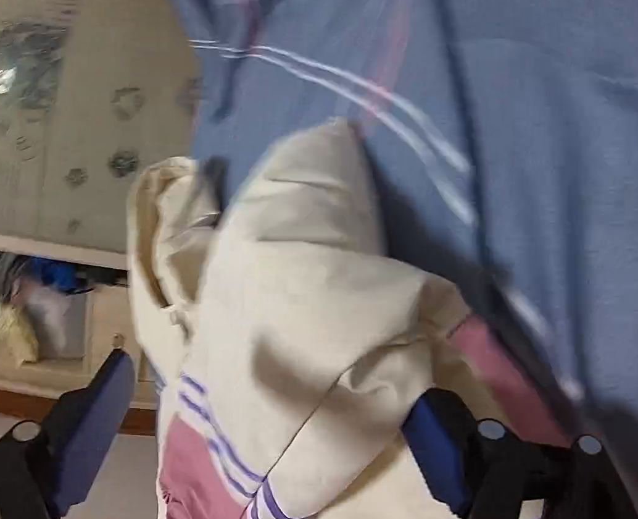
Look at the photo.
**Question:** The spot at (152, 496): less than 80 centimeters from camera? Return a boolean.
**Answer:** False

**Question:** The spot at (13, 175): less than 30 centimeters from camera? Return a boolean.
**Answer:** False

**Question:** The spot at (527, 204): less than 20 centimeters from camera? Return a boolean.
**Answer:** True

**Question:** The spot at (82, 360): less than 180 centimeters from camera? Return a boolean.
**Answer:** True

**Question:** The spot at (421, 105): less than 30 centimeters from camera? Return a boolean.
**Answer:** True

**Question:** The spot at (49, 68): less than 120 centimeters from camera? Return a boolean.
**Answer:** True

